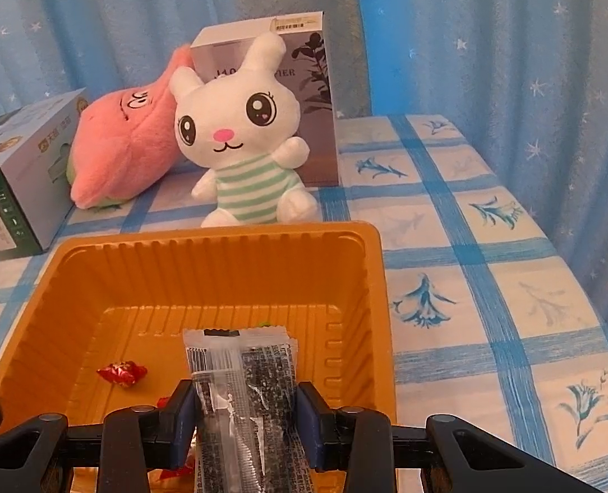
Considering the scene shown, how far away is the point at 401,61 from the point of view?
23.59 inches

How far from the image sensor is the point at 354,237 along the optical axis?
30.6 centimetres

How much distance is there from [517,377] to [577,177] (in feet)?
1.55

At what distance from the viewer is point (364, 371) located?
250 millimetres

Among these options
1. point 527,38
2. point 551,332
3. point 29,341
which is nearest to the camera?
point 29,341

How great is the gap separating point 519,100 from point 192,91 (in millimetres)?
485

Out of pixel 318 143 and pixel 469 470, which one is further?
pixel 318 143

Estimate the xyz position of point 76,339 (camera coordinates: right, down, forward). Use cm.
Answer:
(-19.4, 7.7, 31.5)

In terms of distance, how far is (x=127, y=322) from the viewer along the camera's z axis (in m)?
0.34

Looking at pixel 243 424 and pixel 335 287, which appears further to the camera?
pixel 335 287

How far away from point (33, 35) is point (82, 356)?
2.159 feet

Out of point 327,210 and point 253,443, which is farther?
point 327,210

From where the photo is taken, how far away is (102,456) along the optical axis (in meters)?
0.07

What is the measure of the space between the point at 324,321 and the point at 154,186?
1.069ft

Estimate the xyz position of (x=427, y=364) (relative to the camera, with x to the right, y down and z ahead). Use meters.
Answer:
(0.094, 0.085, 0.295)

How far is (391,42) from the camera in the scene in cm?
58.3

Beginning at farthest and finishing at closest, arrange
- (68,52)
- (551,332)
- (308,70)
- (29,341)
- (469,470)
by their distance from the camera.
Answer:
(68,52)
(308,70)
(551,332)
(29,341)
(469,470)

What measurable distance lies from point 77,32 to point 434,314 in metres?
0.76

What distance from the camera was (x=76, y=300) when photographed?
1.067ft

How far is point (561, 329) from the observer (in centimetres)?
30.1

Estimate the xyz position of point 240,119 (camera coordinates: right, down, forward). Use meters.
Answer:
(-0.052, -0.112, 0.353)

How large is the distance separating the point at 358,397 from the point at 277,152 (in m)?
0.23

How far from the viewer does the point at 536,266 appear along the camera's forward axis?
0.36m
